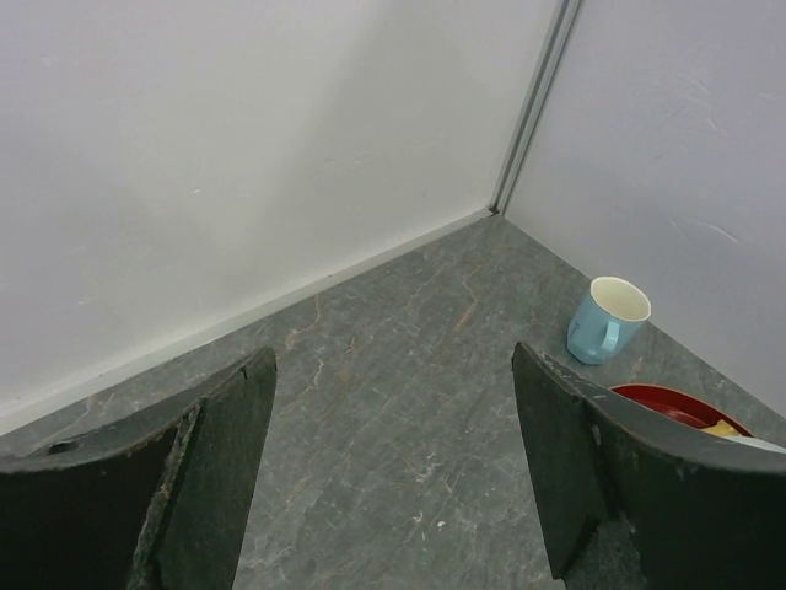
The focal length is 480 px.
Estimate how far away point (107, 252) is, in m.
0.49
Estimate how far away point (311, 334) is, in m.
0.65
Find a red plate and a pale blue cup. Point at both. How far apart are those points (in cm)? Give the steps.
Red plate: at (683, 408), depth: about 64.7 cm
Pale blue cup: at (615, 307), depth: about 65.6 cm
Difference across the image: about 16.3 cm
Depth difference = 65.6 - 64.7 = 0.9 cm
Total distance = sqrt(difference across the image^2 + depth difference^2) = sqrt(16.3^2 + 0.9^2) = 16.3 cm
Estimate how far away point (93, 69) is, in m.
0.39
